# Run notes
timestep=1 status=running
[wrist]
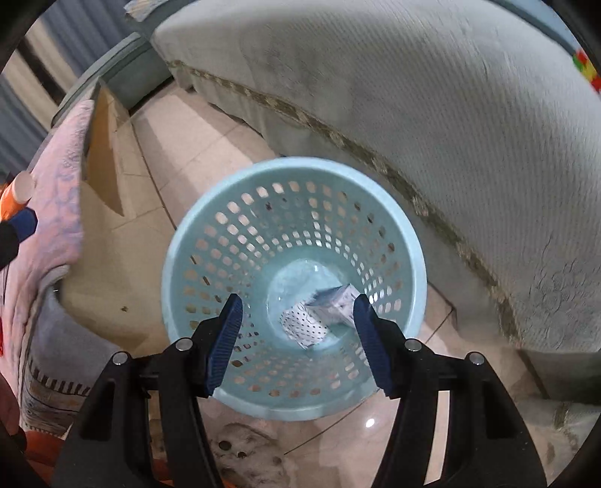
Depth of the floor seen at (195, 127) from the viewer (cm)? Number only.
72.6
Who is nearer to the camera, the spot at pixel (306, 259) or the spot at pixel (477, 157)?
spot at pixel (477, 157)
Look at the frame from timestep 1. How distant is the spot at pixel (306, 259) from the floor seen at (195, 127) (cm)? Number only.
69.8
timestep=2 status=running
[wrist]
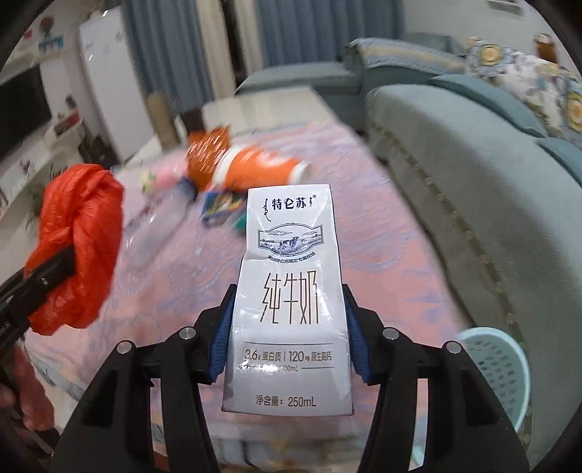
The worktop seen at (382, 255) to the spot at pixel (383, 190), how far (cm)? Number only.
11.7
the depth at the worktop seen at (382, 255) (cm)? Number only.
22.2
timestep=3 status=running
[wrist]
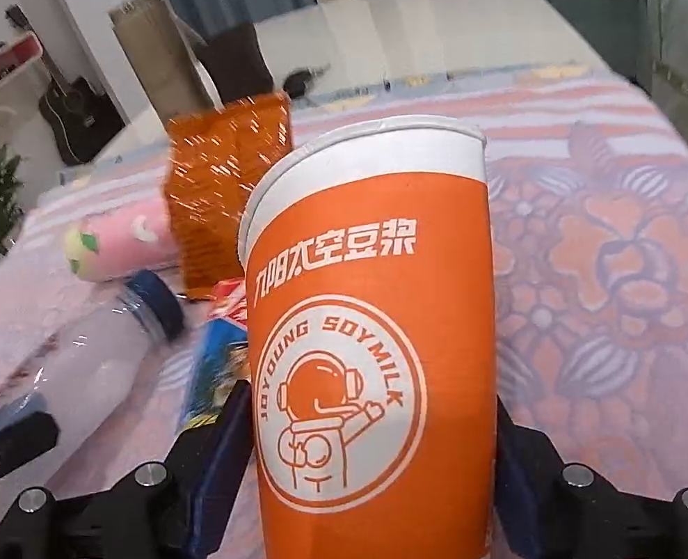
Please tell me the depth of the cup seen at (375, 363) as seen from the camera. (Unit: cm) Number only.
8.5
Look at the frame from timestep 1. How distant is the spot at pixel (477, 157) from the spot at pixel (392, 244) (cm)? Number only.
13.3
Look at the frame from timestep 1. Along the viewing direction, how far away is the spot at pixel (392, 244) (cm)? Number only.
24.2
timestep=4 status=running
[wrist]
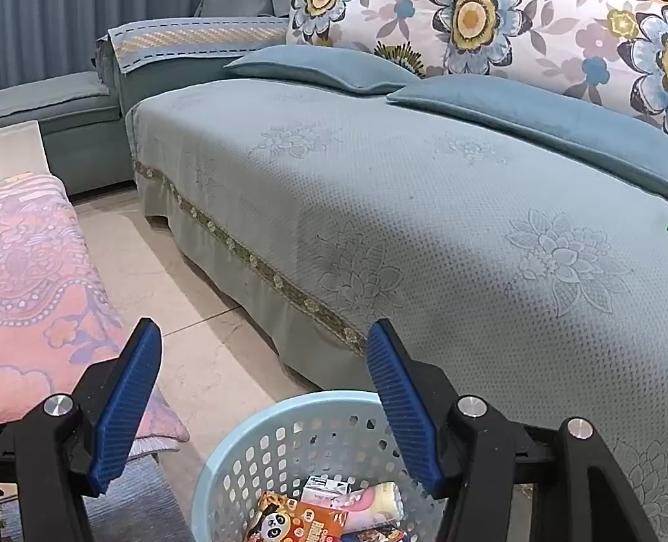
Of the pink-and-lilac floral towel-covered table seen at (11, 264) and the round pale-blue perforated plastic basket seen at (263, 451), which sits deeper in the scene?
round pale-blue perforated plastic basket
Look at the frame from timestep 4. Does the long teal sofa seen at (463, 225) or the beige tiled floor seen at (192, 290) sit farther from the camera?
beige tiled floor
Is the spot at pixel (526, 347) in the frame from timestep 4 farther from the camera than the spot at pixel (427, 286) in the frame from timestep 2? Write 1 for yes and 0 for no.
1
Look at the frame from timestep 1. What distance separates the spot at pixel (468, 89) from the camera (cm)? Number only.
11.6
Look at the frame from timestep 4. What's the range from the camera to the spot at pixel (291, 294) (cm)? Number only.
66.1
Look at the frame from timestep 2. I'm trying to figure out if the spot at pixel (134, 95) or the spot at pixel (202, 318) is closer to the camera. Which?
spot at pixel (202, 318)
